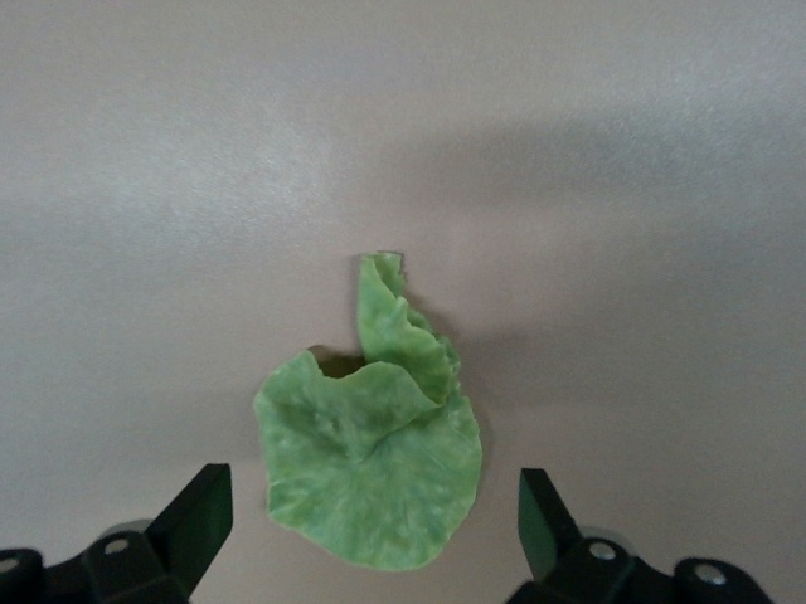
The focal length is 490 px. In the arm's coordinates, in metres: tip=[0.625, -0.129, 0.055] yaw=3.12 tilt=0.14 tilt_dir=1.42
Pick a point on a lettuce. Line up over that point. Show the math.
Lettuce: pixel (372, 467)
Where the gripper would land: (384, 428)
Gap right in the image ≈ -0.008 m
Gap up in the image ≈ -0.027 m
Image right, in the arm's axes = (cos(yaw), sin(yaw)) = (cos(3.12), sin(3.12)) = (-1.000, 0.022)
Image up, in the arm's axes = (-sin(yaw), cos(yaw)) = (-0.022, -1.000)
Move = gap right * image right + gap up * image up = -0.008 * (-1.000, 0.022) + (-0.027) * (-0.022, -1.000) = (0.009, 0.027) m
New position = tip + move = (0.625, -0.129) + (0.009, 0.027) = (0.634, -0.102) m
Length of the move = sqrt(0.009^2 + 0.027^2) = 0.028 m
Lined up before the move (within 0.02 m)? 0.028 >= 0.02, so no
